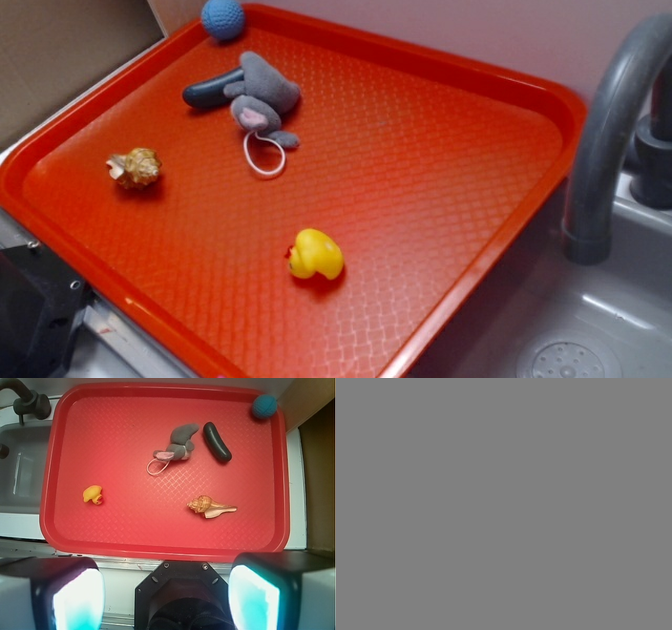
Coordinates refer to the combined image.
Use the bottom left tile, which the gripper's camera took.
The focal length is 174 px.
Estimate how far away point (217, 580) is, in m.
0.266
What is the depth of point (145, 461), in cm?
30.6
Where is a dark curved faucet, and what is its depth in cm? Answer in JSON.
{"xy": [23, 401], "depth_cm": 28.1}
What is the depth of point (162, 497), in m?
0.299
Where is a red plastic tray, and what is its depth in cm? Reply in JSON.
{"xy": [157, 529], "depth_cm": 29.5}
